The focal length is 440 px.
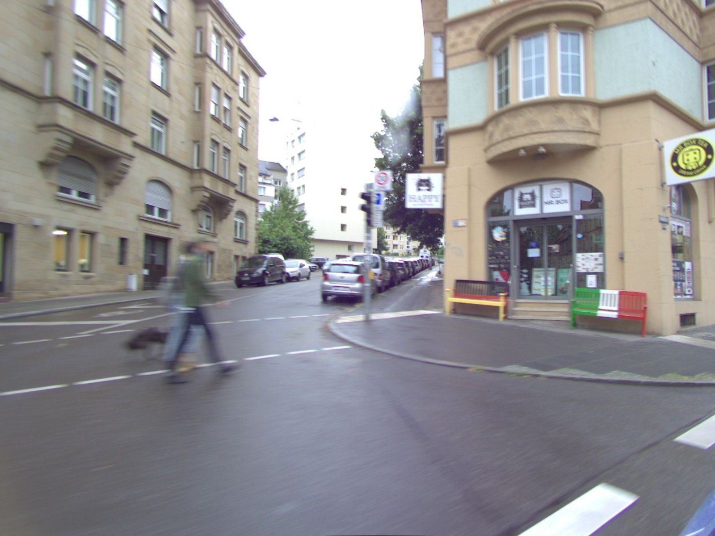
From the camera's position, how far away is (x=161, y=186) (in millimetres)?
24243

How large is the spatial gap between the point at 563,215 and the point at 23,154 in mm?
18207

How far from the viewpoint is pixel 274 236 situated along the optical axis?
56.7 m

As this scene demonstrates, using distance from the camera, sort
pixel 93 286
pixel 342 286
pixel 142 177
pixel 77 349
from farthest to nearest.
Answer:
pixel 142 177
pixel 93 286
pixel 342 286
pixel 77 349

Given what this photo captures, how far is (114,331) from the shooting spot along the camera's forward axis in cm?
914

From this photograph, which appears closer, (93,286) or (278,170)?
(93,286)

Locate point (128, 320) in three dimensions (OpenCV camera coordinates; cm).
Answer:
(-539, 120, 1074)

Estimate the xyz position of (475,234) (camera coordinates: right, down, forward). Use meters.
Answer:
(3.30, -0.91, 12.22)

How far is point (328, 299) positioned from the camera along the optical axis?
15.9 metres

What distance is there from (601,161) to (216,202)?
24.0 m

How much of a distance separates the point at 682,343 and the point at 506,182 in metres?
5.46

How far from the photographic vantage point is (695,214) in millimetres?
11749

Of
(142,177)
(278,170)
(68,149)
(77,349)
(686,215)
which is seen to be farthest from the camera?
(278,170)

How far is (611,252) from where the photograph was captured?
10.4 meters

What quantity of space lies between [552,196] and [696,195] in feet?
13.8

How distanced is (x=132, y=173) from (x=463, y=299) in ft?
58.2

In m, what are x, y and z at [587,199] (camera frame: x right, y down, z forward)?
(6.99, -1.99, 13.13)

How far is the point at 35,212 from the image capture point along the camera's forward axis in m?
16.8

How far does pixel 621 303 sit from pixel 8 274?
19.3m

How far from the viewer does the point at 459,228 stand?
12.3 meters

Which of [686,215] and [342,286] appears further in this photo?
[342,286]

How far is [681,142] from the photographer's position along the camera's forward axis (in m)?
9.59
